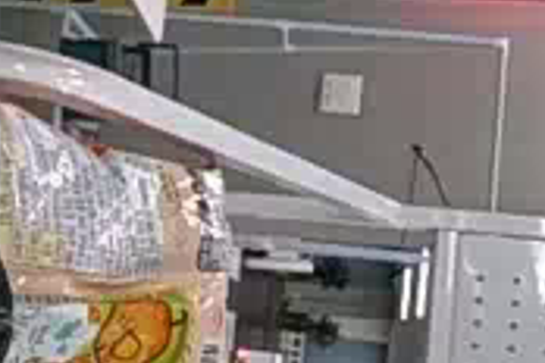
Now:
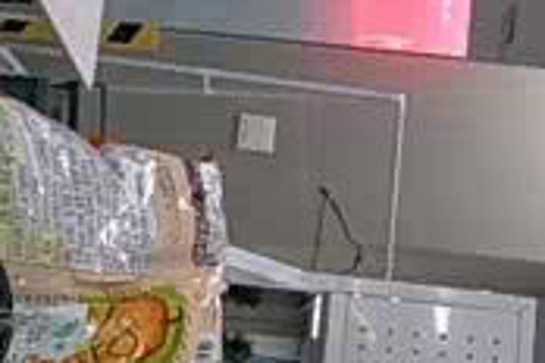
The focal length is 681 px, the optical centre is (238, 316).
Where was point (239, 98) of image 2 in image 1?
[322, 56]
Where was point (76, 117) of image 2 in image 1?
[149, 79]
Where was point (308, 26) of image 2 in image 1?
out of view
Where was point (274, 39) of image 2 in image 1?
out of view
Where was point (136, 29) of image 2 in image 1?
out of view
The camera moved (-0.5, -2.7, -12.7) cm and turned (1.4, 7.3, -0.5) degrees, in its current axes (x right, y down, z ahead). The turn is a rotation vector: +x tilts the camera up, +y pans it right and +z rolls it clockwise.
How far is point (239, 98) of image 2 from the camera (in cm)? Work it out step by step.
In image 1: (322, 56)
Lens distortion: small
Without the rotation = (322, 56) rotated by (-1.4, -7.3, 0.5) degrees = (237, 77)
Disparity in y = 77 − 98 = -21 px
Pixels from centre = 77 − 316 = -239 px
Depth = (focal length × move down − pixels from centre × move ahead) / disparity = (681 × (-2.7) − (-239) × (-12.7)) / (-21) = (-1838.7 − 3035.3) / (-21) = -4874 / (-21) = 232.1 cm
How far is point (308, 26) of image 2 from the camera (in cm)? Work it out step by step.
In image 1: out of view, so can't triangulate
Depth by eye ≈ 242.3 cm
